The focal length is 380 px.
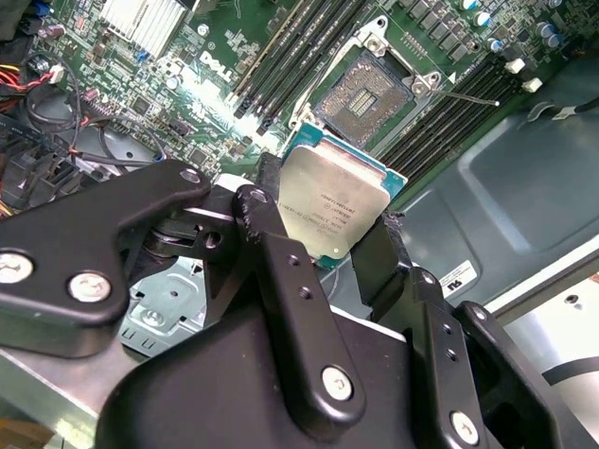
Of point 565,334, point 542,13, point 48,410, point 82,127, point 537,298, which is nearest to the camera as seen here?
point 48,410

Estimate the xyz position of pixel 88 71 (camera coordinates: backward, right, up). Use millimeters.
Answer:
(-281, -160, 117)

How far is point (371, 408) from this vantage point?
7.0 cm

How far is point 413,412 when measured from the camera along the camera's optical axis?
75 millimetres

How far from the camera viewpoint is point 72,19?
26.1 centimetres

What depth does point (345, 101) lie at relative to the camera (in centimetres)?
28.2

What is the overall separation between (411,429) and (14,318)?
70 mm

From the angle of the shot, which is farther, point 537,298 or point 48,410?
point 537,298

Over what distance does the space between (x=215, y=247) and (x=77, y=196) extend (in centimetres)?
4.0

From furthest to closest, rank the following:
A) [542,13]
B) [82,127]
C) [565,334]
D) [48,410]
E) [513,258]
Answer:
1. [565,334]
2. [82,127]
3. [542,13]
4. [513,258]
5. [48,410]

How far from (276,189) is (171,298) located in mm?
203

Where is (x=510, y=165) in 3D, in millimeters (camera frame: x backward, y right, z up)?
(-258, 147, 41)

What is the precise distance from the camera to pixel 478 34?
25.5 centimetres

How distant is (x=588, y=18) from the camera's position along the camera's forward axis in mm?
246

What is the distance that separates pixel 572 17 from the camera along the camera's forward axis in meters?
0.246

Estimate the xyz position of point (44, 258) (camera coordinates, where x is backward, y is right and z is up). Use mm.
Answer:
(-61, -42, -6)

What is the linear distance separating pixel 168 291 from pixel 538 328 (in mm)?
341

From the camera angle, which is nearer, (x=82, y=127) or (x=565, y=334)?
(x=82, y=127)

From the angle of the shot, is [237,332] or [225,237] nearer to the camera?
[237,332]

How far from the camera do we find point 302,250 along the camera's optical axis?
0.301 ft

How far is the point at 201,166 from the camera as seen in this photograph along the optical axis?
32.1 cm

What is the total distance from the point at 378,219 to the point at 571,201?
127mm

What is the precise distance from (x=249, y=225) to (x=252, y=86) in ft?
0.699
